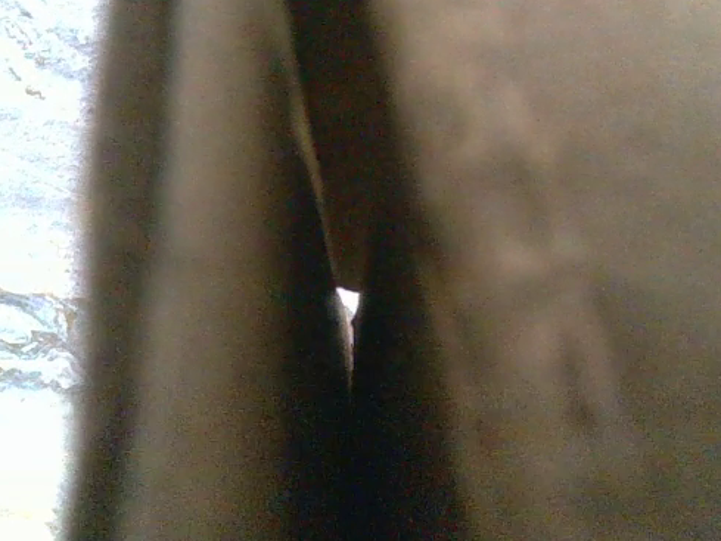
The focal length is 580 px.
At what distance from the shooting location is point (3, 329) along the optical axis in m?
0.337

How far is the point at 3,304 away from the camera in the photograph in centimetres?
33.6

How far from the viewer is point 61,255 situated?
34.6 cm

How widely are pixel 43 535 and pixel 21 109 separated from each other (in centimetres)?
25.8

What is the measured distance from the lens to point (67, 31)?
337 mm

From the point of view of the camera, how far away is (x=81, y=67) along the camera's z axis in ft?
1.122

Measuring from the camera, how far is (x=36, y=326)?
34.3cm

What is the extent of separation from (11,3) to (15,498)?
11.60 inches

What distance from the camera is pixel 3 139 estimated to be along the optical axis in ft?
1.079

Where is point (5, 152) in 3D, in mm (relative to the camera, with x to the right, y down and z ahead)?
(-209, -69, 330)

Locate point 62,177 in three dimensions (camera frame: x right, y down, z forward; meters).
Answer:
(-0.181, -0.056, 0.343)

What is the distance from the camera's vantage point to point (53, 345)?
1.141 feet

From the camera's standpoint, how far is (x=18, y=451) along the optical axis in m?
0.345

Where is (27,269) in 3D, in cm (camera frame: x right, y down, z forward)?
(-19.9, -0.1, 33.9)
